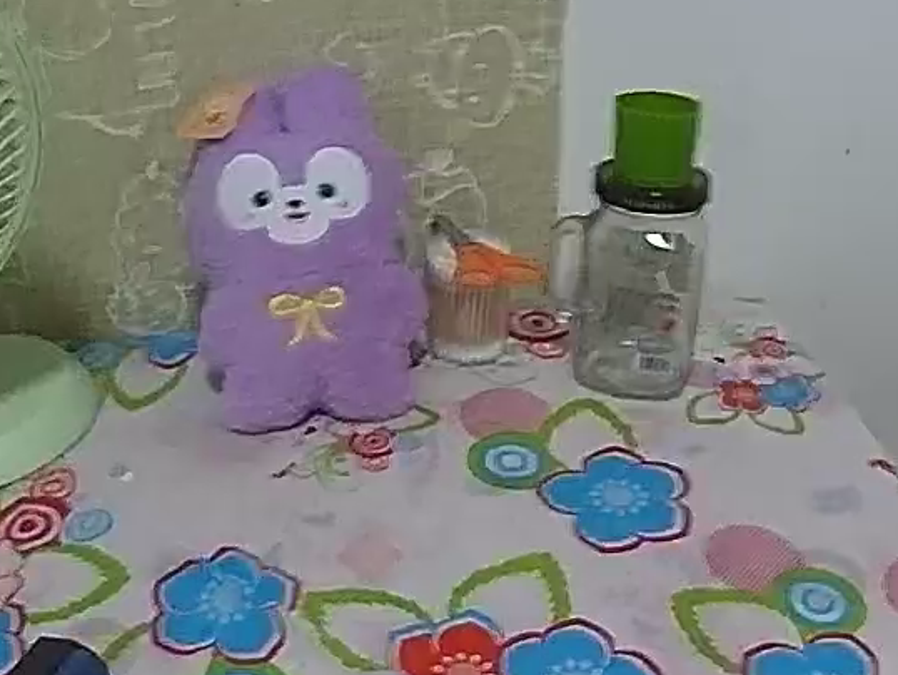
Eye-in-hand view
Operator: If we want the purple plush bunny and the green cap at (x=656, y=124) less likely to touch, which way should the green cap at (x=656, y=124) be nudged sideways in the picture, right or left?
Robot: Right
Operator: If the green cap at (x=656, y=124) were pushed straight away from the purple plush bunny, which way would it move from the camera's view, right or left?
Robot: Right
